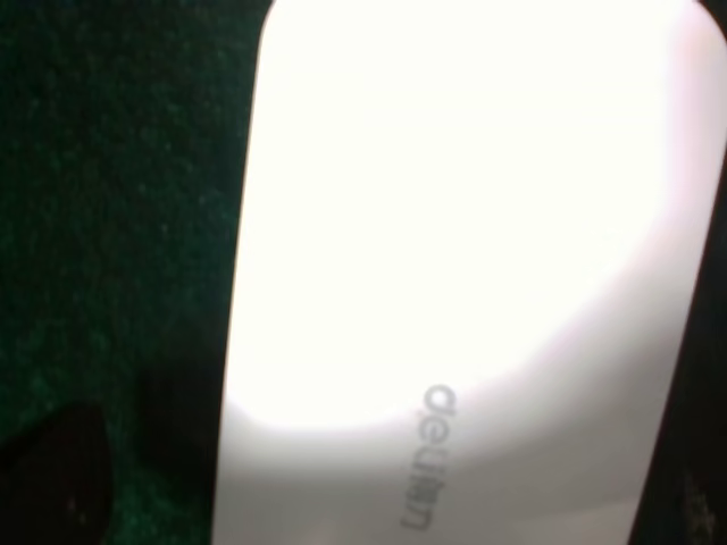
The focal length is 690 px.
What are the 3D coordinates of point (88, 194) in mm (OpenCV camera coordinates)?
(-47, -14, 115)

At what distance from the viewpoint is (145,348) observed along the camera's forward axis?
0.121 m

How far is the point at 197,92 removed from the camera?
0.110 meters

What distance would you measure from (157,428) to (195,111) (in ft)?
0.187

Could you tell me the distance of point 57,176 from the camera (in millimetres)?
115

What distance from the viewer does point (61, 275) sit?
0.119m

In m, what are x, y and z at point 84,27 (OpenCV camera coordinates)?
(-0.045, -0.039, 0.110)

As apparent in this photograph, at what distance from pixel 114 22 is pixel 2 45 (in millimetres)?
19

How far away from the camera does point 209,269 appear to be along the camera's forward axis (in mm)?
117

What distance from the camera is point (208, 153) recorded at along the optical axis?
11.2 cm

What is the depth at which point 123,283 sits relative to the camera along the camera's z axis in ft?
0.389

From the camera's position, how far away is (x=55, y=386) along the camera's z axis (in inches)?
4.92

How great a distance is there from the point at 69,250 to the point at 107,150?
0.019m

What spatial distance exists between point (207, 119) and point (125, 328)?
0.039 m

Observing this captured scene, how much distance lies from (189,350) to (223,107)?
4.2cm

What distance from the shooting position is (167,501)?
130mm

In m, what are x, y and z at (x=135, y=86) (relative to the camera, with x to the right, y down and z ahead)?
(-0.037, -0.030, 0.111)

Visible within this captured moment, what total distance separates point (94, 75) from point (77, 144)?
12 mm
